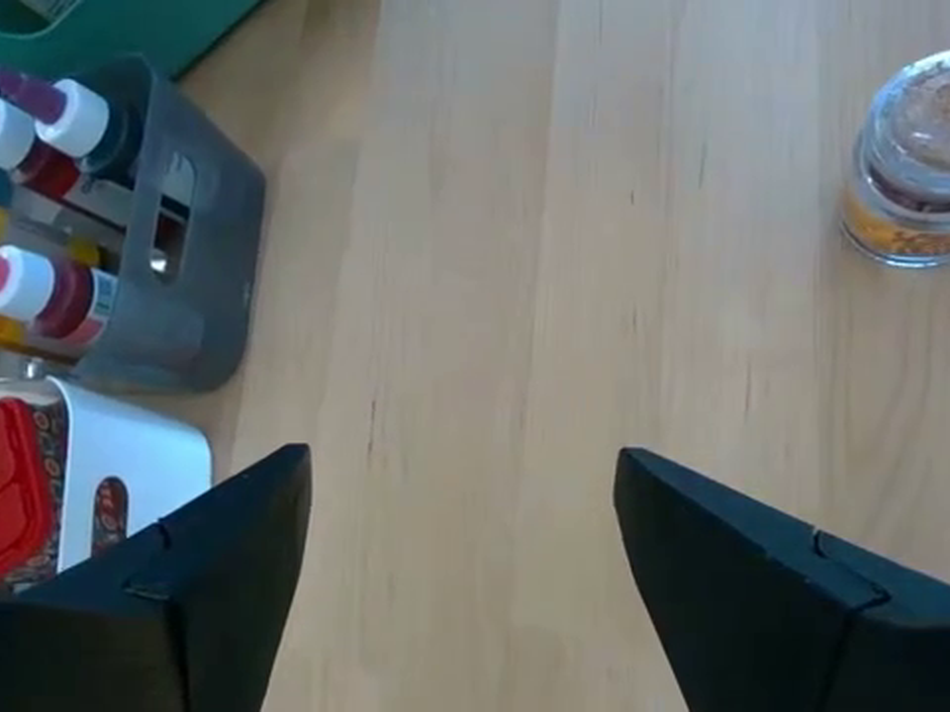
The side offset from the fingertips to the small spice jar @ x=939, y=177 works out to 12.1 cm to the right.
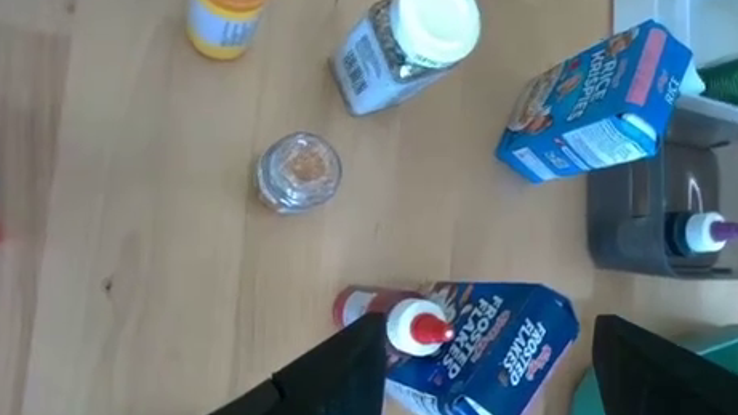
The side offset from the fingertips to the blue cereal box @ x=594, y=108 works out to 7.6 cm to the right.
